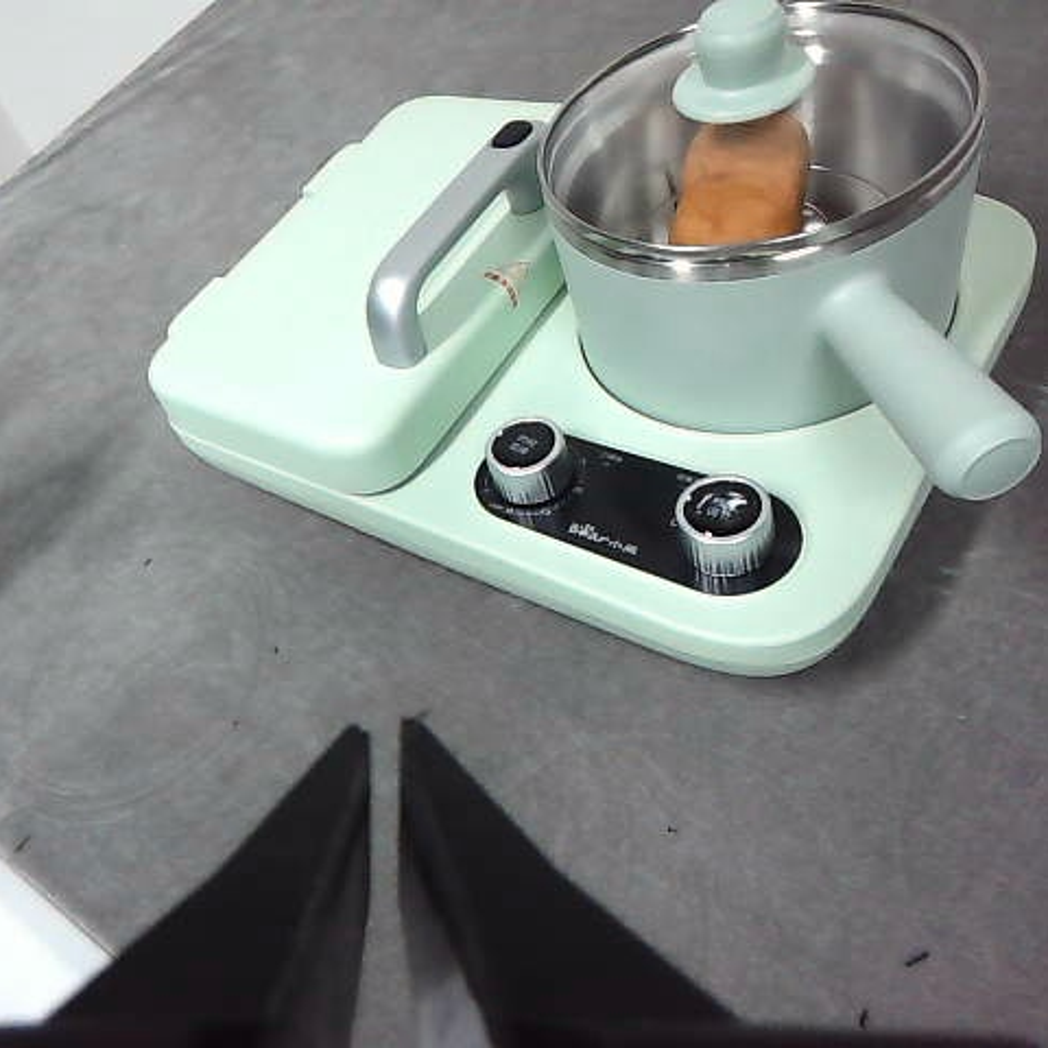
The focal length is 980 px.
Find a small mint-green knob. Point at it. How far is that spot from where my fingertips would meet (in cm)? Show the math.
Where the fingertips would meet: at (387, 757), depth ~ 12.3 cm
Small mint-green knob: at (747, 75), depth ~ 34.5 cm
Forward = object depth - fingertip depth = 34.5 - 12.3 = 22.2 cm
Right of the fingertips ~ 12.7 cm
Down from the fingertips ~ -18.5 cm
Straight-line distance = sqrt(forward**2 + right**2 + down**2) = sqrt(22.2**2 + 12.7**2 + (-18.5)**2) = 31.6 cm
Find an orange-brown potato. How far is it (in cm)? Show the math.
Location: (743, 169)
Opposite edges: (684, 179), (806, 179)
Size in pixels = 806 - 684 = 122 px
Real size ~ 4.4 cm
Distance from the camera = focal length * real size / size in pixels = 980 * 4.4 / 122 = 35.3 cm
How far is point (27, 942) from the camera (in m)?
0.42
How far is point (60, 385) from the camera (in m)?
0.68
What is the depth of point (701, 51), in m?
0.35
